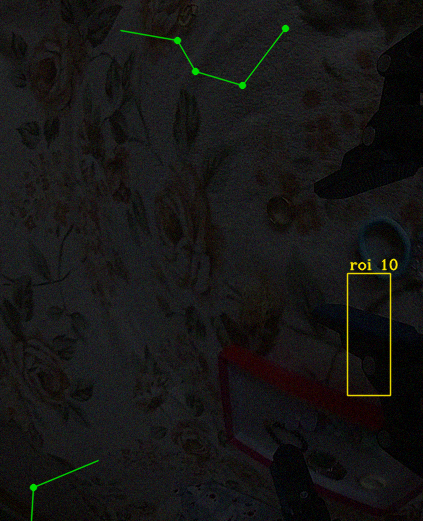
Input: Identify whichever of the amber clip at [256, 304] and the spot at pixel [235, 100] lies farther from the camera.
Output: That's the amber clip at [256, 304].
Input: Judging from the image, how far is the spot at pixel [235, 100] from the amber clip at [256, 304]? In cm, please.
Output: Close to 17 cm.
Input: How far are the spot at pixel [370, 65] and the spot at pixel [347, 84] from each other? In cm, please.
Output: Roughly 2 cm in a straight line.
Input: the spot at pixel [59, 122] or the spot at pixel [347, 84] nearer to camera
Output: It's the spot at pixel [347, 84].
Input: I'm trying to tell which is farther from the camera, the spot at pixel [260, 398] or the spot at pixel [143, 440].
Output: The farther one is the spot at pixel [143, 440].
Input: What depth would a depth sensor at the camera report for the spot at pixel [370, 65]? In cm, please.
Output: I'd say 10 cm.
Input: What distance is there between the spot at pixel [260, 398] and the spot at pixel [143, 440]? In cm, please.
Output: Roughly 41 cm in a straight line.
